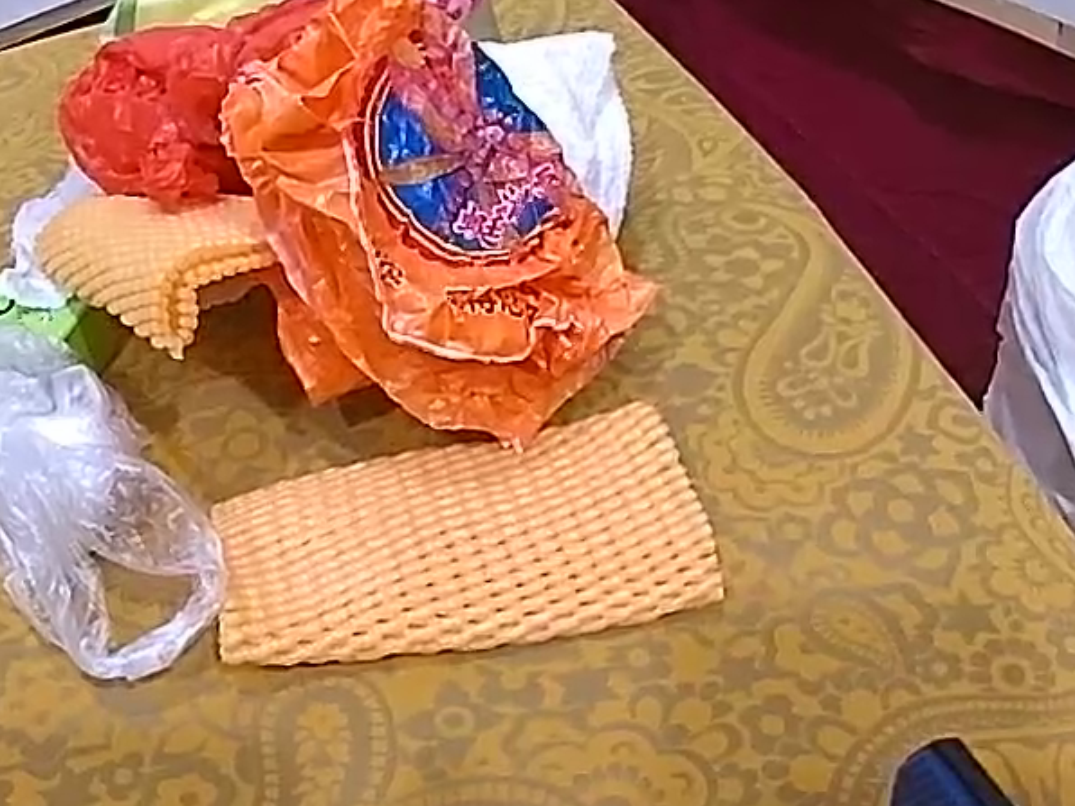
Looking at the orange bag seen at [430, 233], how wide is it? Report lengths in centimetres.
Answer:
12.7 cm
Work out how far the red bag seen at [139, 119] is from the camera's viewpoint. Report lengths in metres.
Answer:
0.365 m
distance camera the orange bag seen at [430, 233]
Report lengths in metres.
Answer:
0.294 m
